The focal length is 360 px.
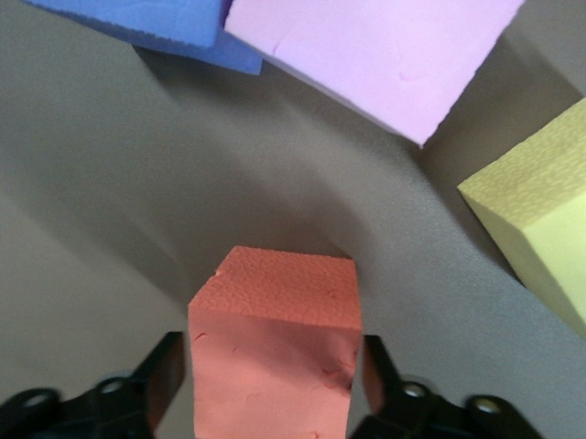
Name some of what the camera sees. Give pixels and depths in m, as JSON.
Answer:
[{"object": "yellow block", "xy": [540, 239], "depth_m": 0.101}, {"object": "pink block", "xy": [384, 45], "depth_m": 0.091}, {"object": "purple block", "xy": [138, 26], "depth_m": 0.097}]

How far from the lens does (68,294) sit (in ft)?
0.647

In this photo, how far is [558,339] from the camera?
17.3 cm

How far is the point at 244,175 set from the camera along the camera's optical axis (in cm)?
16.6

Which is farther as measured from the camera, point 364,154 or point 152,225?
point 152,225

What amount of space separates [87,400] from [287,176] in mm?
112

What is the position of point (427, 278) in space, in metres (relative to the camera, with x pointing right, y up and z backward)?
(0.063, -0.027, -0.171)

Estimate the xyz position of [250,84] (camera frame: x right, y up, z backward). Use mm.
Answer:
(-20, 61, -154)

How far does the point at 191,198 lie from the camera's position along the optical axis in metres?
0.172

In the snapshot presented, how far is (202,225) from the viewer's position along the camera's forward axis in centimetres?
17.6

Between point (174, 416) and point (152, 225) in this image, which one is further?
point (174, 416)

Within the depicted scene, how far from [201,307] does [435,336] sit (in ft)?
0.401

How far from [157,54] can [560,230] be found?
165 millimetres

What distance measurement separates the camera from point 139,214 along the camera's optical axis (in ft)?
0.584

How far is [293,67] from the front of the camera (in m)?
0.095

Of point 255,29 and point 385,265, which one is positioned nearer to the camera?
point 255,29

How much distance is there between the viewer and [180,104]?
0.160 metres

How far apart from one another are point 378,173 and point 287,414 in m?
0.106
